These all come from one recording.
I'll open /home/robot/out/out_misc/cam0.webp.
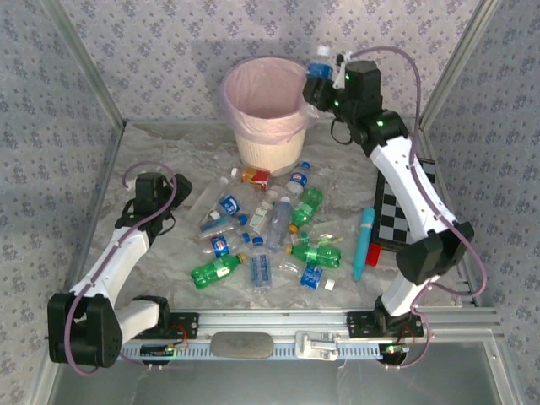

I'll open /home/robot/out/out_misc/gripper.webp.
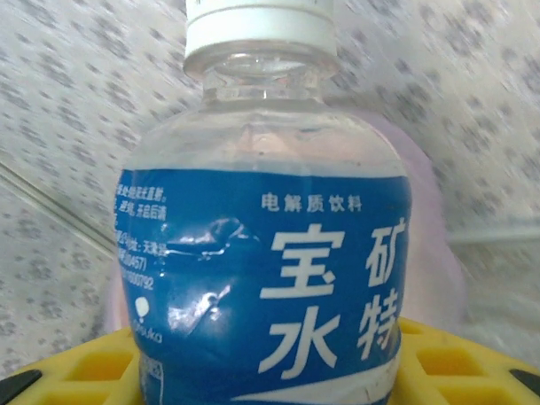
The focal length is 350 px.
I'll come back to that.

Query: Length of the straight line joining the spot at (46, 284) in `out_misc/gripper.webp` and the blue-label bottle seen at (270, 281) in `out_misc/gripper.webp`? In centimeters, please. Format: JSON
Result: {"estimate_cm": 82.2}
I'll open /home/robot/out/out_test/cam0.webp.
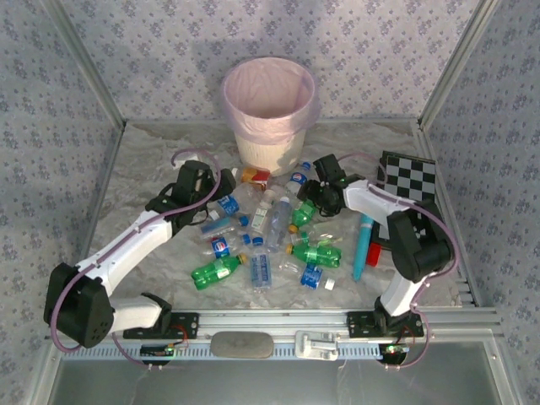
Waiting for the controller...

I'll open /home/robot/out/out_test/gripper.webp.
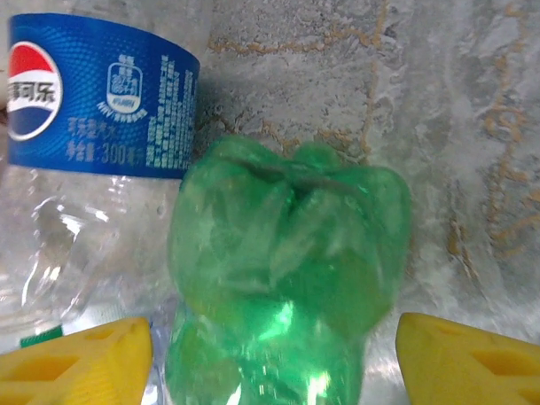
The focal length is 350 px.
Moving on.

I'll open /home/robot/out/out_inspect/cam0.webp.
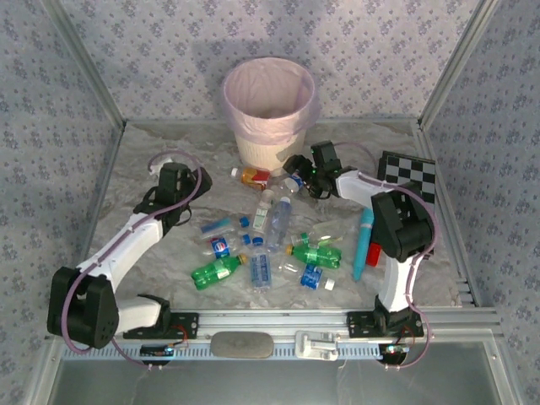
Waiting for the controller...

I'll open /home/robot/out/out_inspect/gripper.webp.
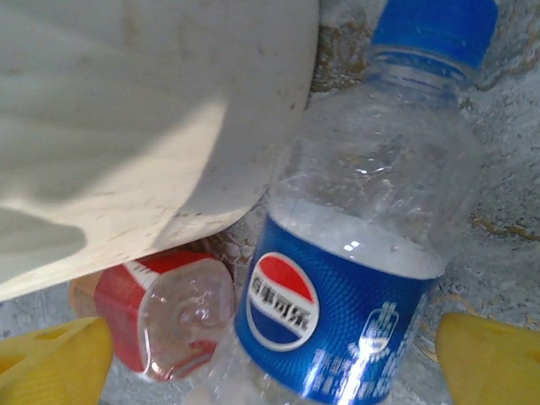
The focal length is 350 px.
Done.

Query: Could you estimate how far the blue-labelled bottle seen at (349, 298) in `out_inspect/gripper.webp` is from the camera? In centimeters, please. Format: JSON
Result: {"estimate_cm": 8.6}
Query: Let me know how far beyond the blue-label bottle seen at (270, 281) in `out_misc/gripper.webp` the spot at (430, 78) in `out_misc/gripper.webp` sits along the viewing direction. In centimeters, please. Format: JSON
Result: {"estimate_cm": 29.4}
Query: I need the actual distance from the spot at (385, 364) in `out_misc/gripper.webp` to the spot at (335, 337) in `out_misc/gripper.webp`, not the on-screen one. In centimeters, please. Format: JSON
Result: {"estimate_cm": 1.6}
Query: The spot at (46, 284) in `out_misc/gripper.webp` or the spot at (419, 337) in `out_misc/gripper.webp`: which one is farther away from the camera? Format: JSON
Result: {"estimate": "spot at (46, 284) in `out_misc/gripper.webp`"}
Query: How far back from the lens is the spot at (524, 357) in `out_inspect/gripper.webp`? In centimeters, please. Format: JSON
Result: {"estimate_cm": 6.6}
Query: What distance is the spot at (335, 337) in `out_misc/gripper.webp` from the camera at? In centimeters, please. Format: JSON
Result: {"estimate_cm": 5.8}
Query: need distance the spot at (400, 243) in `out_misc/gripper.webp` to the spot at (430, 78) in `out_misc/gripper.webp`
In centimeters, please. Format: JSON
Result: {"estimate_cm": 34.0}
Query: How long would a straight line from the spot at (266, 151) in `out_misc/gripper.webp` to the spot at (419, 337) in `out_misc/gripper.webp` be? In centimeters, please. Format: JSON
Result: {"estimate_cm": 5.3}
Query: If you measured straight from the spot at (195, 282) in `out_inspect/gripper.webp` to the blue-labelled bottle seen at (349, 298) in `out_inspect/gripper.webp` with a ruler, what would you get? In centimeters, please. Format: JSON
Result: {"estimate_cm": 10.5}
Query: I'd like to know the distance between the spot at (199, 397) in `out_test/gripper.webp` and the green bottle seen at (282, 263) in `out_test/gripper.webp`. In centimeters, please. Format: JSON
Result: {"estimate_cm": 4.1}
